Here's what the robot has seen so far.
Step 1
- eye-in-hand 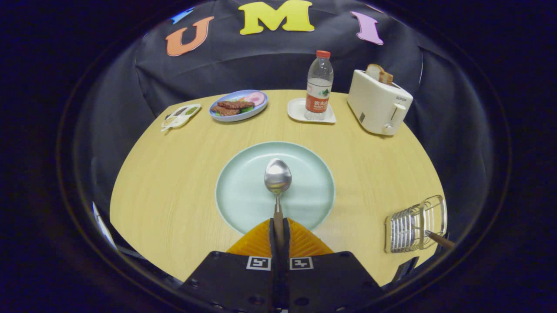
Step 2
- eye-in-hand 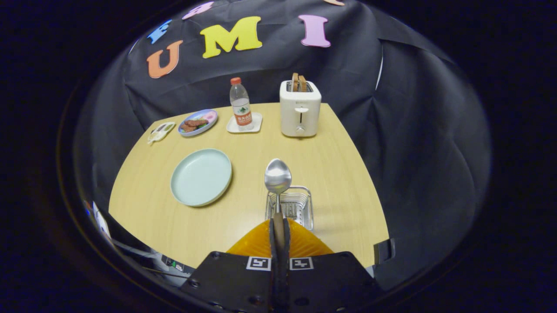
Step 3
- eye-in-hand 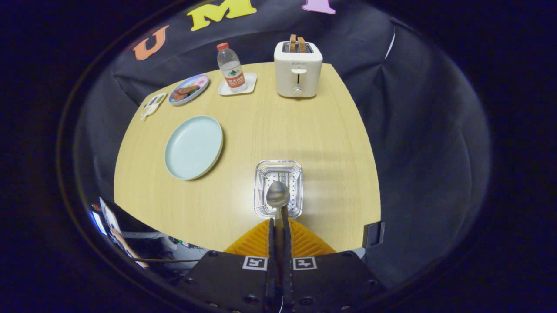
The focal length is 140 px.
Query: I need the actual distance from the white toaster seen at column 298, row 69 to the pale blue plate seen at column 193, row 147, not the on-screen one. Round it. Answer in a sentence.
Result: From the white toaster seen at column 298, row 69 to the pale blue plate seen at column 193, row 147 it is 38 centimetres.
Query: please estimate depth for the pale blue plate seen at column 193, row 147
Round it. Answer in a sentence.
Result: From the lens, the pale blue plate seen at column 193, row 147 is about 36 centimetres away.
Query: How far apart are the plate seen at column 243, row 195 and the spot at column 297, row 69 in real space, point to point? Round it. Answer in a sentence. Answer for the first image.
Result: The spot at column 297, row 69 lies at a distance from the plate seen at column 243, row 195 of about 66 centimetres.
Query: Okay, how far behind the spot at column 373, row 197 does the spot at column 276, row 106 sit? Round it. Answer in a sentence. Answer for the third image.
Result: From the camera, the spot at column 276, row 106 is more distant than the spot at column 373, row 197 by 10 centimetres.
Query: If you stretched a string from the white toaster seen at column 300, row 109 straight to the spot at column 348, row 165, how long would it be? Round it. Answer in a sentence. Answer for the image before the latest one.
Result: Taking depth into account, the white toaster seen at column 300, row 109 and the spot at column 348, row 165 are 24 centimetres apart.
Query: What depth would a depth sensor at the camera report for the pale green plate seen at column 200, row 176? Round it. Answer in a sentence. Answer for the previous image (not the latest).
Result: The estimated depth of the pale green plate seen at column 200, row 176 from the camera is 37 centimetres.
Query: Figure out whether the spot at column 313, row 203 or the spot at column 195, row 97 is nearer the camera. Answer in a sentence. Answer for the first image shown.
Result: Between the spot at column 195, row 97 and the spot at column 313, row 203, the one more in the foreground is the spot at column 313, row 203.
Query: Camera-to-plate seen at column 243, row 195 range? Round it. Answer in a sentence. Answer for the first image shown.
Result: The plate seen at column 243, row 195 has a depth from the camera of 24 centimetres.
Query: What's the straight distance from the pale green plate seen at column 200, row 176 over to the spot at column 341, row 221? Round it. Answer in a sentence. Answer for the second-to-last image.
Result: Going straight from the pale green plate seen at column 200, row 176 to the spot at column 341, row 221 covers 41 centimetres.
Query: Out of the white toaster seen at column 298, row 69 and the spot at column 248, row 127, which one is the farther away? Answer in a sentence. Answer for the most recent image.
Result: Of the two, the white toaster seen at column 298, row 69 and the spot at column 248, row 127, the farther is the spot at column 248, row 127.
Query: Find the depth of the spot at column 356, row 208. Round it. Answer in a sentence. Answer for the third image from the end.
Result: The distance between the lens and the spot at column 356, row 208 is 22 centimetres.
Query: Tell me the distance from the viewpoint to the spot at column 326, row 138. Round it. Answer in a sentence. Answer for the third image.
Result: Relative to the camera, the spot at column 326, row 138 sits at a depth of 36 centimetres.
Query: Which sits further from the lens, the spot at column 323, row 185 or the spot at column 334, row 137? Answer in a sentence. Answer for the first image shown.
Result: Checking the spot at column 334, row 137 against the spot at column 323, row 185, the farther from the camera turns out to be the spot at column 334, row 137.
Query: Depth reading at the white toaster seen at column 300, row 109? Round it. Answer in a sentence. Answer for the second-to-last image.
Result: The depth of the white toaster seen at column 300, row 109 is 37 centimetres.
